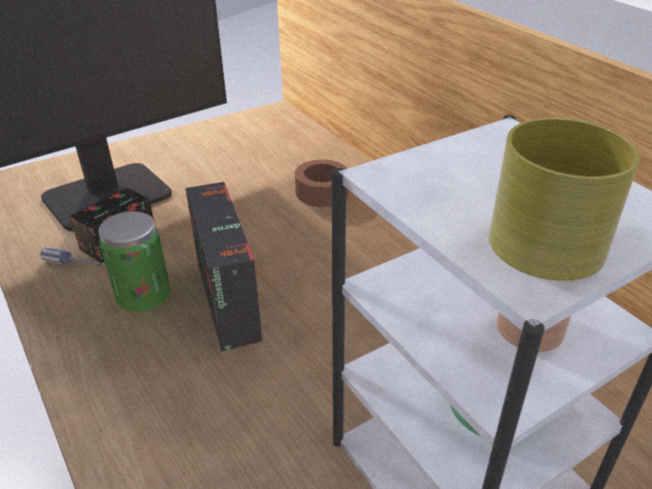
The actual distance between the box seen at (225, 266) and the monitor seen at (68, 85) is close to 0.54 m.
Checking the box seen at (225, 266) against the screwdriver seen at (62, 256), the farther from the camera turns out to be the screwdriver.
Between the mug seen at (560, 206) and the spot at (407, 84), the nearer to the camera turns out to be the mug seen at (560, 206).
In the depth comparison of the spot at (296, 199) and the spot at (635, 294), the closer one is the spot at (635, 294).
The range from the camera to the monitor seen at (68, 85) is 1.14 m.
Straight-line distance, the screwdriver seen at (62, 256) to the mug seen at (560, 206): 0.93 m.
